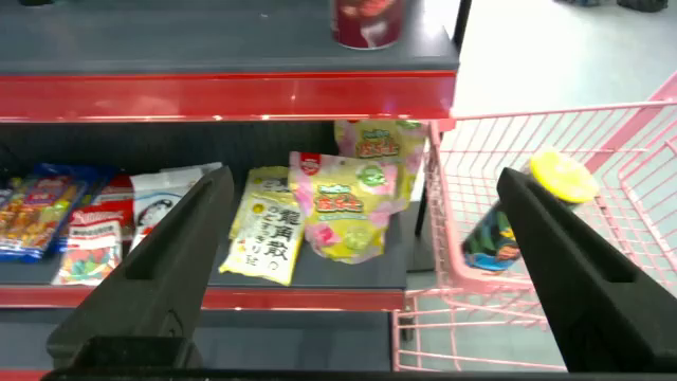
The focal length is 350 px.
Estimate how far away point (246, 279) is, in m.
0.62
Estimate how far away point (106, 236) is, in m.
0.65
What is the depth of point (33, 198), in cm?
72.5
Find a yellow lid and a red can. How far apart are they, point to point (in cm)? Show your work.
Yellow lid: pixel (565, 178), depth ≈ 35.9 cm
Red can: pixel (365, 19), depth ≈ 29.2 cm
Gap across the image ≈ 25.0 cm
Depth gap = 35.9 - 29.2 = 6.7 cm
Total distance = √(gap across the image² + depth gap²) = √(25.0² + 6.7²) = 25.9 cm
